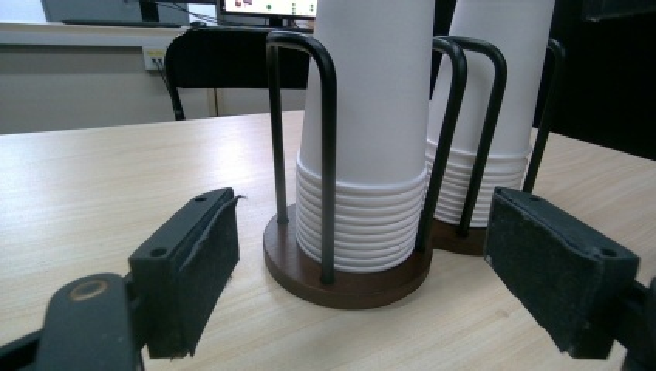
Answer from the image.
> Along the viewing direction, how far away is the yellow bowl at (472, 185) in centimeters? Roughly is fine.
I can't tell, because I don't see any yellow bowl.
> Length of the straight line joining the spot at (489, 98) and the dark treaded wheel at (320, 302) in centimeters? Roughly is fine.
I'd need a view that shows the dark treaded wheel, and this one doesn't.
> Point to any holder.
(348, 274)
